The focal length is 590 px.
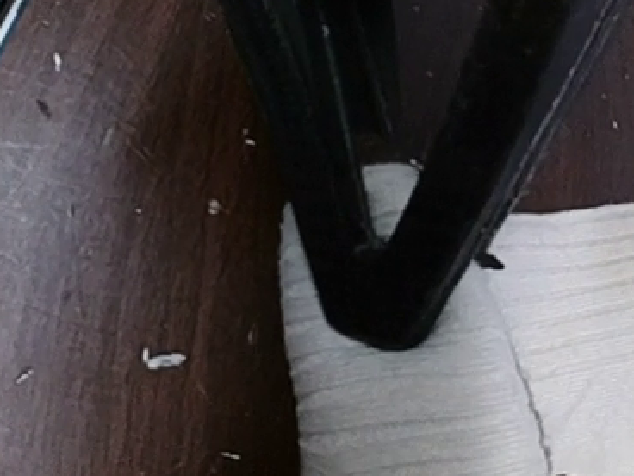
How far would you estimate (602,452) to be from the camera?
123mm

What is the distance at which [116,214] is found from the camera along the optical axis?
0.109m

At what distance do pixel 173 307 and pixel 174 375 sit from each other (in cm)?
1.3

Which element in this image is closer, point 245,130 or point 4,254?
point 4,254

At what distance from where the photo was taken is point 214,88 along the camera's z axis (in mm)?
123

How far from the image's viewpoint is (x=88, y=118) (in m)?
0.112

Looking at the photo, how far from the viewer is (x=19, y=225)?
0.102m

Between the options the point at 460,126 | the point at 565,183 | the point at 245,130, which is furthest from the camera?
the point at 565,183

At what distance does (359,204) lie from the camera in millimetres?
87

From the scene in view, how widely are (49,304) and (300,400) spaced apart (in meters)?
0.049

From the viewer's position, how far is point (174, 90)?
12.0 centimetres

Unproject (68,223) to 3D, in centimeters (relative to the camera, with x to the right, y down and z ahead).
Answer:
(-4.8, -0.2, 10.6)

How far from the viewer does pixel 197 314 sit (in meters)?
0.109

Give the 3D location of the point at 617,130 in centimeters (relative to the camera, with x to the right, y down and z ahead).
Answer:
(9.4, -3.3, 16.5)

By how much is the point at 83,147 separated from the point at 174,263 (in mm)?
30

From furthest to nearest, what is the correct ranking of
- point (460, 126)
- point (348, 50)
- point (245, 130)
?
1. point (245, 130)
2. point (348, 50)
3. point (460, 126)

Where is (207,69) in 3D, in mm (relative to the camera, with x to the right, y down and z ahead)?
(-25, -36, 124)

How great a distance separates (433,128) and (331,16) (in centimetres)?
5.7

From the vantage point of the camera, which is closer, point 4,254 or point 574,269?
point 4,254

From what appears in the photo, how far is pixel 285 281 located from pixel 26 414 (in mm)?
53

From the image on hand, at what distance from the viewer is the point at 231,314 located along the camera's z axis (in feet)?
0.366

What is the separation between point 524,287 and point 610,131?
7.1cm

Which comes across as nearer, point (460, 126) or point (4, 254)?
point (460, 126)
